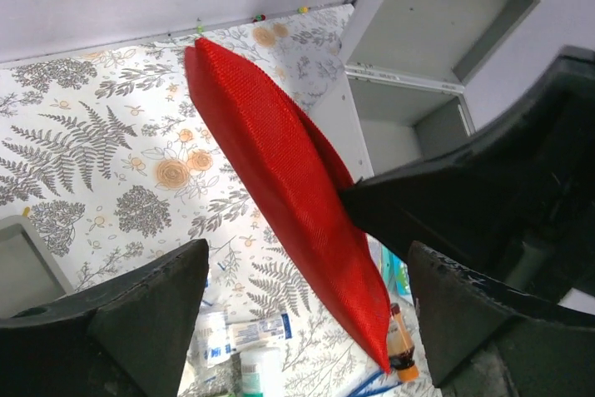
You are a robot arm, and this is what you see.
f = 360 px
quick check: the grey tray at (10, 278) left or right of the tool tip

left

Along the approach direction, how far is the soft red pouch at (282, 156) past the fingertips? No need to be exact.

around 2 centimetres

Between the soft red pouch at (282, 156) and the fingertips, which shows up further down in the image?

the fingertips

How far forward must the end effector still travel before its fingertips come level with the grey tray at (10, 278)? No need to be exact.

around 8 centimetres

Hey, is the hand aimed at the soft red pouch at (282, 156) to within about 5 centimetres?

yep

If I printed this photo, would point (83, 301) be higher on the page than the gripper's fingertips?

nope

